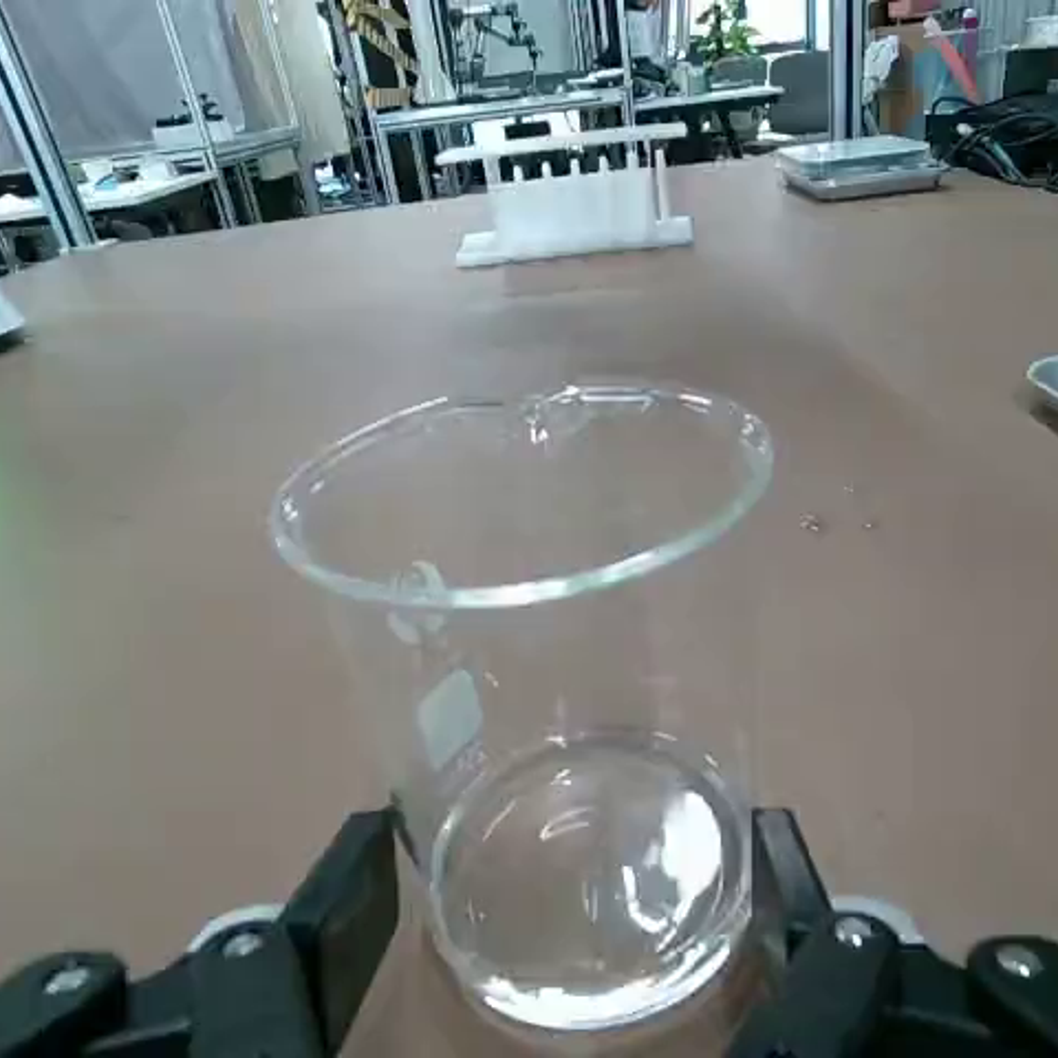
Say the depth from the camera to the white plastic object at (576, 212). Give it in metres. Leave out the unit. 0.786
